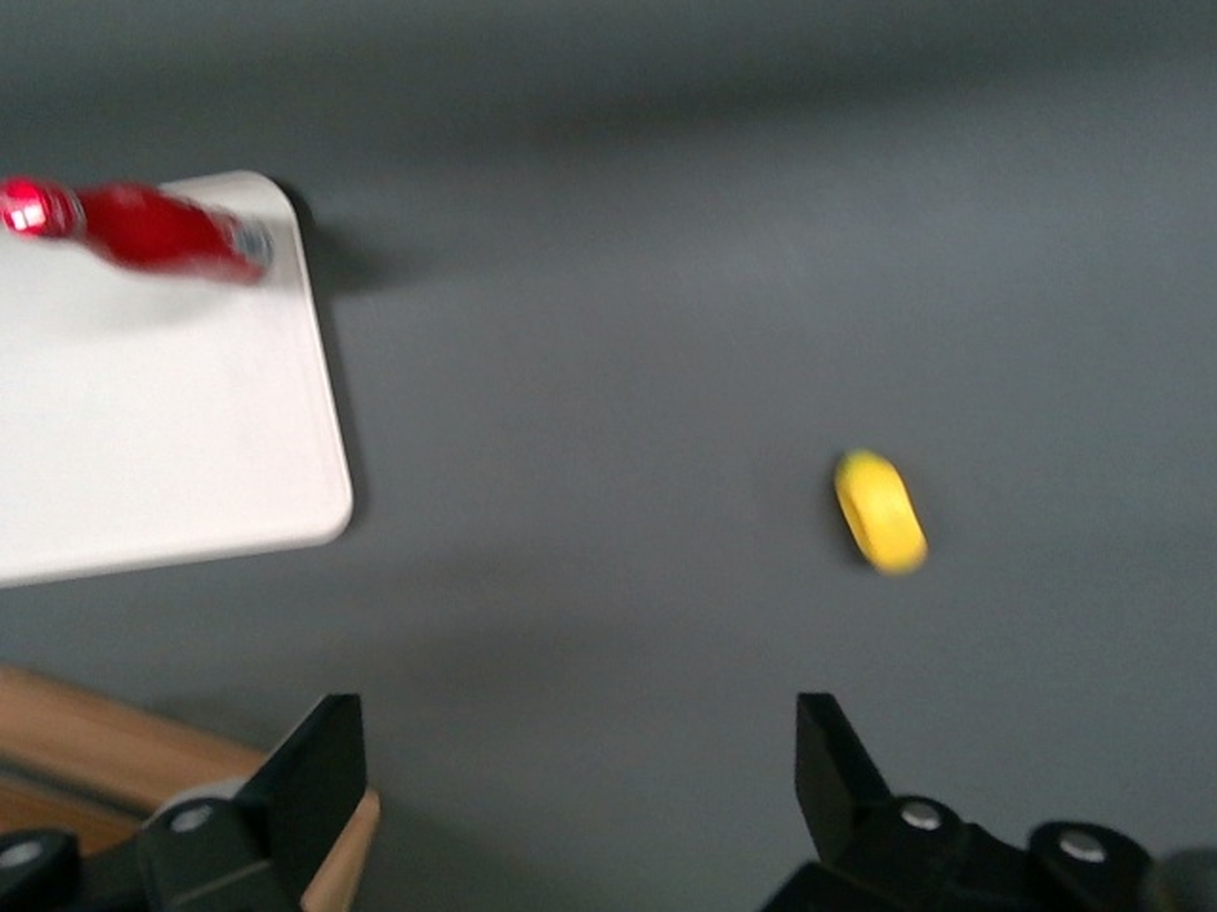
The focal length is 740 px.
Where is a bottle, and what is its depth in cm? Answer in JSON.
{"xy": [143, 225], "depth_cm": 40.0}
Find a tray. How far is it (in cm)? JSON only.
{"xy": [173, 437], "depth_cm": 55.1}
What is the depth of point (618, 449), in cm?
54.2
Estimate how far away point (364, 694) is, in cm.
57.8
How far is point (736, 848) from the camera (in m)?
0.588
